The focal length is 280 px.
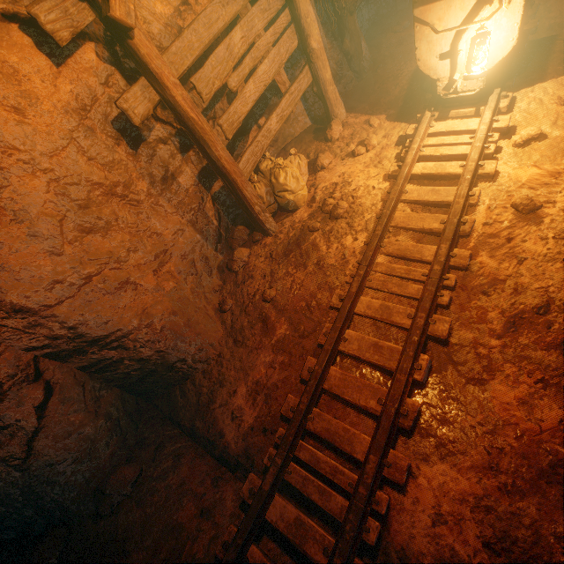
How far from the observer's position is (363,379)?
104 inches

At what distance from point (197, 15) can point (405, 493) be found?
4853mm

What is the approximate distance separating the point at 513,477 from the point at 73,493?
385 centimetres

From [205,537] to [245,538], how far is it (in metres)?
0.52

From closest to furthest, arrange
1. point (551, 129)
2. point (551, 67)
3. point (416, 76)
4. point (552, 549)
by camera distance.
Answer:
1. point (552, 549)
2. point (551, 129)
3. point (551, 67)
4. point (416, 76)

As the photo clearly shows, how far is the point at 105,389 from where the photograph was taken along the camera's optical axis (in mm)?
3293

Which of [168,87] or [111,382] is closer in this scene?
[168,87]

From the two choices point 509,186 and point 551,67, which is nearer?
point 509,186

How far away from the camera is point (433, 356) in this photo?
8.69 feet

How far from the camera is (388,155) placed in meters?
4.23

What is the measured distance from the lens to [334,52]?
16.5ft

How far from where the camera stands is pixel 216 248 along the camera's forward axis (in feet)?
14.2

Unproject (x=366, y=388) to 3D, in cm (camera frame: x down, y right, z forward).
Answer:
(97, 77, 258)

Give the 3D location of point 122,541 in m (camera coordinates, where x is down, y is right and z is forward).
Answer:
(2.40, -1.47, 2.61)

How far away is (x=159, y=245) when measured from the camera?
3496mm

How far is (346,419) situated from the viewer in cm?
261

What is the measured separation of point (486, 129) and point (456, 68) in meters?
0.83

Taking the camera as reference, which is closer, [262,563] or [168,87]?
[262,563]

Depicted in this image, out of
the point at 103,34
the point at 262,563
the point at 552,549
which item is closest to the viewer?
the point at 552,549

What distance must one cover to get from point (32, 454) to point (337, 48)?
7072 millimetres

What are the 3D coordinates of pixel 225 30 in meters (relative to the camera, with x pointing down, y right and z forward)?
(-3.10, -0.70, 3.47)

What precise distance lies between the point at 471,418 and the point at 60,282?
3.73m

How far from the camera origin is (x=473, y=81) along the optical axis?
3.39m
